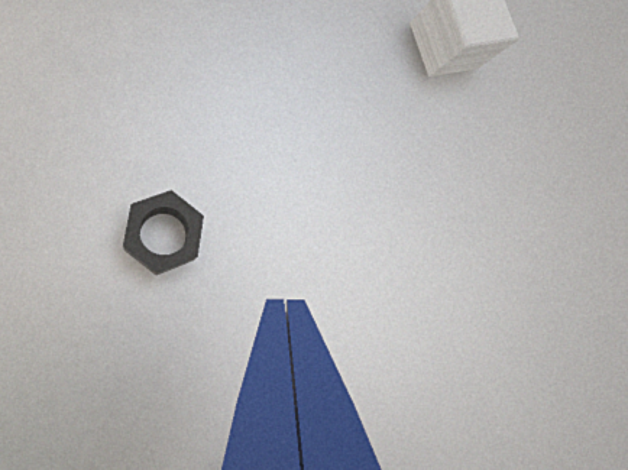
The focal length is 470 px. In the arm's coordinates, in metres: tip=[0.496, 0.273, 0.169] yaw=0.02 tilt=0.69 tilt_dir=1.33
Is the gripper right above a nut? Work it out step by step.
Nut: at (174, 210)
Spot straight below the gripper: (229, 313)
Offset right in the image ≈ -0.029 m
Offset up in the image ≈ 0.044 m
Image right, in the arm's axes = (cos(yaw), sin(yaw)) = (cos(0.02), sin(0.02)) = (1.000, 0.020)
Image up, in the arm's axes = (-sin(yaw), cos(yaw)) = (-0.020, 1.000)
Move = offset right * image right + offset up * image up = -0.029 * (1.000, 0.020) + 0.044 * (-0.020, 1.000) = (-0.030, 0.043) m
Target = tip + move = (0.496, 0.273) + (-0.030, 0.043) = (0.466, 0.316) m
Length of the move = sqrt((-0.030)^2 + 0.043^2) = 0.052 m
Lined up (within 0.02 m)? 0.052 >= 0.02, so no
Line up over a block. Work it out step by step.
Block: at (463, 28)
Spot straight below the gripper: (229, 313)
Offset right in the image ≈ 0.111 m
Offset up in the image ≈ 0.147 m
Image right, in the arm's axes = (cos(yaw), sin(yaw)) = (cos(0.02), sin(0.02)) = (1.000, 0.020)
Image up, in the arm's axes = (-sin(yaw), cos(yaw)) = (-0.020, 1.000)
Move = offset right * image right + offset up * image up = 0.111 * (1.000, 0.020) + 0.147 * (-0.020, 1.000) = (0.108, 0.149) m
Target = tip + move = (0.496, 0.273) + (0.108, 0.149) = (0.604, 0.422) m
Length of the move = sqrt(0.108^2 + 0.149^2) = 0.184 m
Lined up before moving (within 0.02 m)? 0.184 >= 0.02, so no
